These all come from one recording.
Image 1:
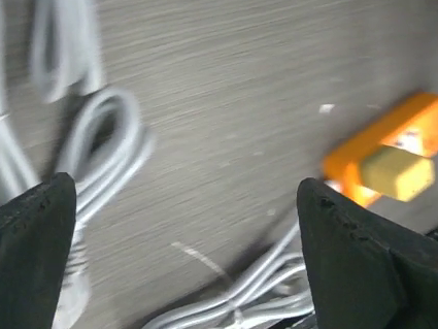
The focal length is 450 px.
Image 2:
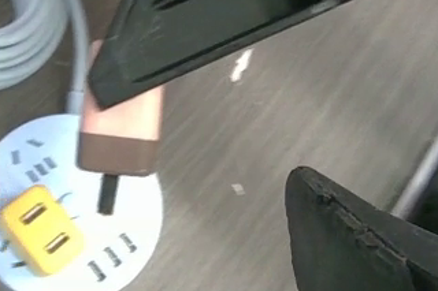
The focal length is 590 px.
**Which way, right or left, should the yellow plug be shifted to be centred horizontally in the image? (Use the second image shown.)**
right

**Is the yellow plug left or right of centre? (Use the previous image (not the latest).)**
right

